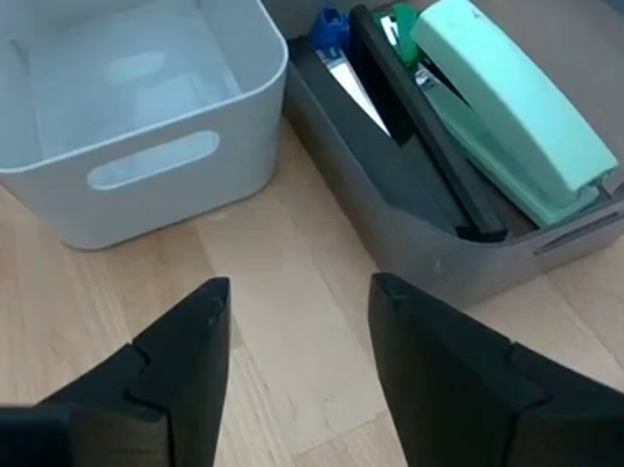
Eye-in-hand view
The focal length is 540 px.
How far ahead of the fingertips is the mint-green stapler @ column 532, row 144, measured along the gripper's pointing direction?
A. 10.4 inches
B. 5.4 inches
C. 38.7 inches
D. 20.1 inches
B. 5.4 inches
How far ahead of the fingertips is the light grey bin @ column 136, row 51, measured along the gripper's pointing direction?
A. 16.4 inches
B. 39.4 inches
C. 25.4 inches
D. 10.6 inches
D. 10.6 inches
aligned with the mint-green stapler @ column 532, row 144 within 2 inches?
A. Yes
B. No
B. No
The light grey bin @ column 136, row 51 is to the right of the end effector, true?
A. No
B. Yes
A. No
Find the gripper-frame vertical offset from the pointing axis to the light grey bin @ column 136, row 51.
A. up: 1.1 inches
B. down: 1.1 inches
A. up: 1.1 inches
